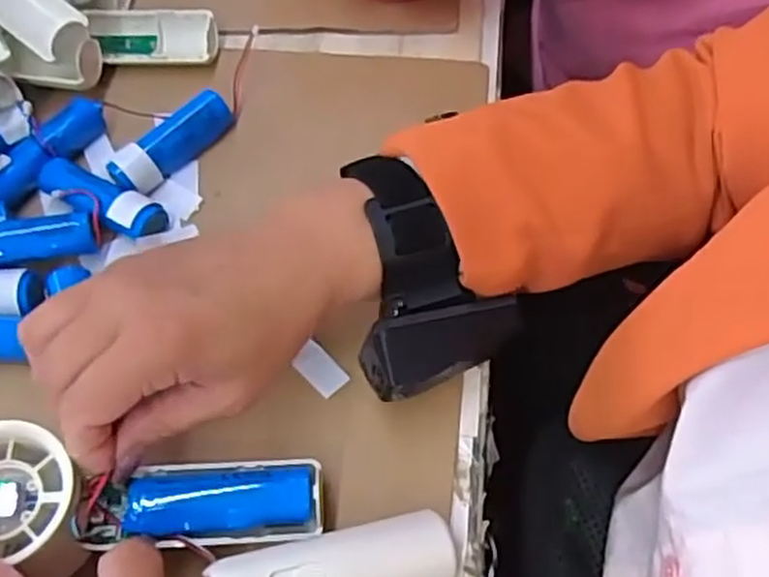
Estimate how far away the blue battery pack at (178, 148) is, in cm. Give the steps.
Opposite edges: (115, 183), (227, 105)
Actual span ≈ 7.4 cm
Apparent span = sqrt((227 - 115)^2 + (183 - 105)^2) = 136 px
Focal length ≈ 760 px
Distance = focal length * actual span / apparent span = 760 * 7.4 / 136 = 41.4 cm
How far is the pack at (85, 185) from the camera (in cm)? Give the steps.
Opposite edges: (39, 171), (165, 231)
Actual span ≈ 7.3 cm
Apparent span = sqrt((165 - 39)^2 + (231 - 171)^2) = 140 px
Distance = focal length * actual span / apparent span = 760 * 7.3 / 140 = 39.6 cm
